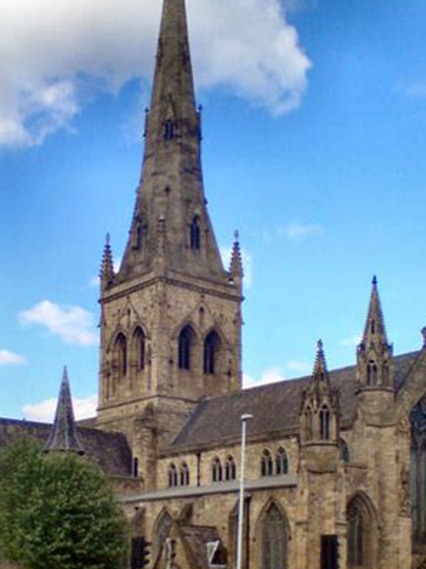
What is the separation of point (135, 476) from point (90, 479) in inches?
868

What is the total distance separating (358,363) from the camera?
6283 cm

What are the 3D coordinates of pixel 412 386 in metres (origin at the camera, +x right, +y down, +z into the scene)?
(11.67, 5.99, 64.34)

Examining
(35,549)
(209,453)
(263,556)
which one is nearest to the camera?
(35,549)

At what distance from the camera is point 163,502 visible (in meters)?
69.1

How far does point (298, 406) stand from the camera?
68.8 meters

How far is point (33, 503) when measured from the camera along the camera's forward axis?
53.3m

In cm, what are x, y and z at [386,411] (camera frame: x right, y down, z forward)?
(975, 711, 6167)

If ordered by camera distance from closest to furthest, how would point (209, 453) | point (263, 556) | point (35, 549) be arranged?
point (35, 549) → point (263, 556) → point (209, 453)

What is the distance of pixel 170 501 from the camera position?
68519 mm

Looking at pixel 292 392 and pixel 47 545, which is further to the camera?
pixel 292 392

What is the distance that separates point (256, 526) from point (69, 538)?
42.1 ft

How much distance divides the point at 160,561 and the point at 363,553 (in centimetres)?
1153

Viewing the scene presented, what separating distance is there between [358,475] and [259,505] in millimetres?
5802

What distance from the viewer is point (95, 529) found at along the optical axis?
5250 centimetres

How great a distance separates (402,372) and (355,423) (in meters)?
5.50

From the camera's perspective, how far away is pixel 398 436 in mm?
61150

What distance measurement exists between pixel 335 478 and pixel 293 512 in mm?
3233

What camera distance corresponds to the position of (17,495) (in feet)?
190

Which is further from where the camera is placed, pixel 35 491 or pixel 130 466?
pixel 130 466

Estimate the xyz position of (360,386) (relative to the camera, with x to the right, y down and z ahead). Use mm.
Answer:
(8375, 5792, 62256)

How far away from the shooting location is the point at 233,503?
62.6 metres

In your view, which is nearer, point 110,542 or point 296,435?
point 110,542
